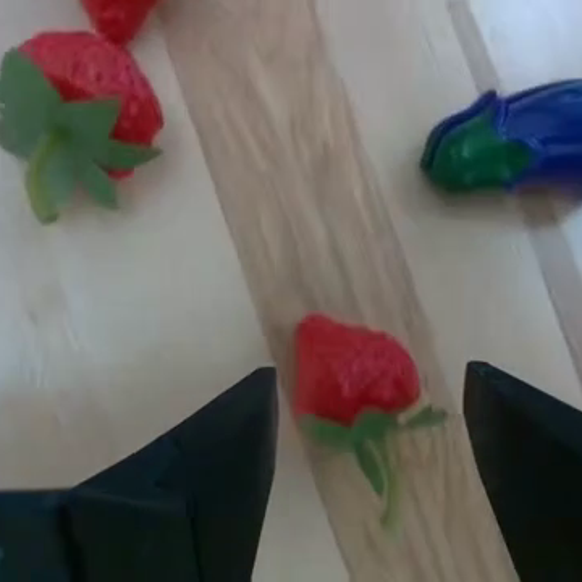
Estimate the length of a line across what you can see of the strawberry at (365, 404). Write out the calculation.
Actual span ≈ 2.8 cm
Endpoints: (322, 442), (413, 362)
Span in pixels = sqrt((413 - 322)^2 + (442 - 362)^2) = 121 px
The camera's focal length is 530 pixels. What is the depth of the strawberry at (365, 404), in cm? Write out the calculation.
Distance from the camera = focal length * actual span / span in pixels = 530 * 2.8 / 121 = 12.3 cm
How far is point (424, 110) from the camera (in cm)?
16.2
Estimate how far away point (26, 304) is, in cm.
12.5
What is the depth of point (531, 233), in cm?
16.7
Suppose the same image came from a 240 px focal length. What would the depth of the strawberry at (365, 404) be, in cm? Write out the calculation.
Distance from the camera = focal length * actual span / span in pixels = 240 * 2.8 / 121 = 5.6 cm
